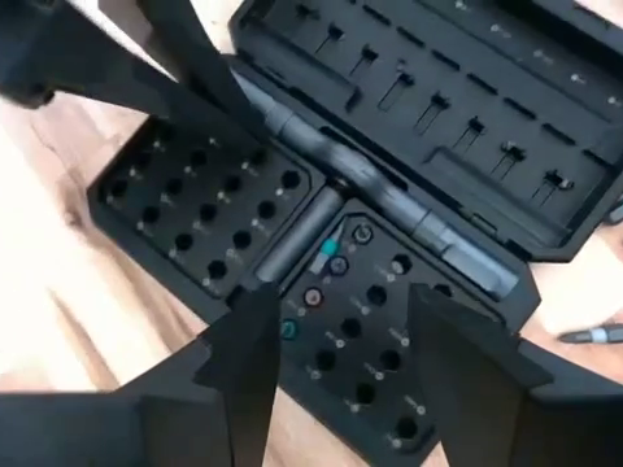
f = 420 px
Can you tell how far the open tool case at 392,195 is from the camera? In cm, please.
That's 15.9 cm.

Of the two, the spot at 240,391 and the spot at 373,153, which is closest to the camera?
The nearer one is the spot at 240,391.

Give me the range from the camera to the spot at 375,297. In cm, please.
15.7 cm from the camera.

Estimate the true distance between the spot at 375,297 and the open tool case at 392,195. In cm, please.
My estimate is 3.9 cm.

